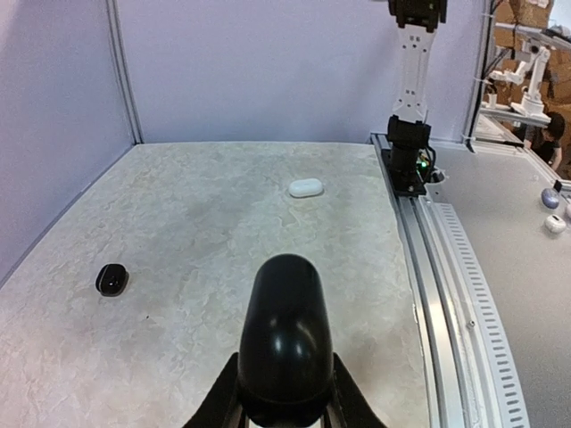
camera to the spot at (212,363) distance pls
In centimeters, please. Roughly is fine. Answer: 32 cm
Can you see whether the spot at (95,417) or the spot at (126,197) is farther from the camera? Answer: The spot at (126,197)
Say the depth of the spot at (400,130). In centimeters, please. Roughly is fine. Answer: 55 cm
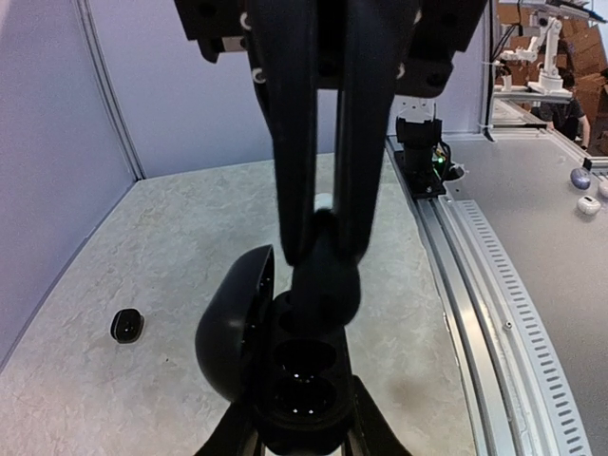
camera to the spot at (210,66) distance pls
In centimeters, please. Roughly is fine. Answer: 73 cm
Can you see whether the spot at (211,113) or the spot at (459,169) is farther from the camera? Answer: The spot at (211,113)
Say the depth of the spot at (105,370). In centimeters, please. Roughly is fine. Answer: 36 cm
